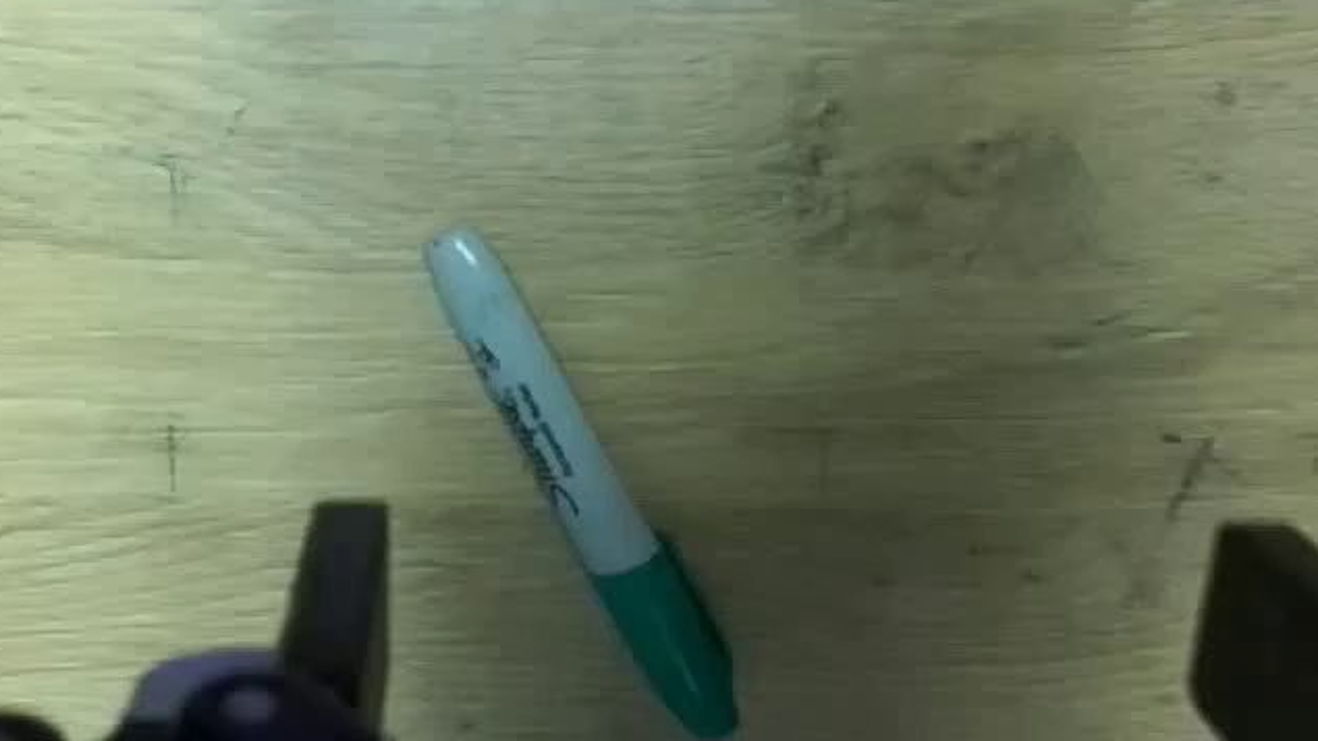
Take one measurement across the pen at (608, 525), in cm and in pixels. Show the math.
Physical size ≈ 14.0 cm
Edges: (444, 234), (727, 734)
Size in the image = sqrt((727 - 444)^2 + (734 - 234)^2) = 575 px
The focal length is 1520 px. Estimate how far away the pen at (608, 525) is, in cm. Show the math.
Depth = focal length * physical size / size in the image = 1520 * 14.0 / 575 = 37.0 cm
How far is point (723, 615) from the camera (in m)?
0.375
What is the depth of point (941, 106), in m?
0.334
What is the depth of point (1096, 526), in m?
0.366
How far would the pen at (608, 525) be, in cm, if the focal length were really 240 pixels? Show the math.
Depth = focal length * physical size / size in the image = 240 * 14.0 / 575 = 5.8 cm
